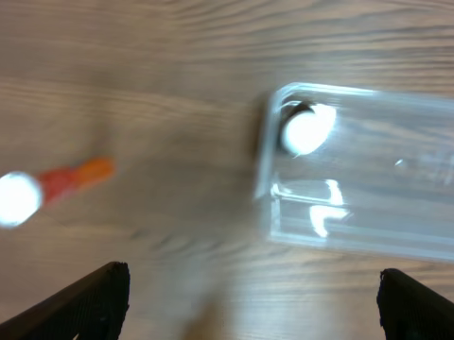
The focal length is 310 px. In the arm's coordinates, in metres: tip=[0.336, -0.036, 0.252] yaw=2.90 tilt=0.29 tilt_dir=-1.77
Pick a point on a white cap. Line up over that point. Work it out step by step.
White cap: at (12, 197)
Spot straight below the gripper: (255, 162)
Error right in the image ≈ -0.177 m
Error up in the image ≈ -0.010 m
Image right, in the arm's axes = (cos(yaw), sin(yaw)) = (cos(2.90), sin(2.90)) = (-0.971, 0.239)
Image up, in the arm's axes = (-sin(yaw), cos(yaw)) = (-0.239, -0.971)
Move = error right × image right + error up × image up = -0.177 × (-0.971, 0.239) + (-0.010) × (-0.239, -0.971) = (0.174, -0.033) m
Target = tip + move = (0.336, -0.036) + (0.174, -0.033) = (0.510, -0.069) m
Distance to move = √(0.174² + (-0.033)²) = 0.177 m
Lined up to begin with (within 0.02 m)? 0.177 ≥ 0.02, so no
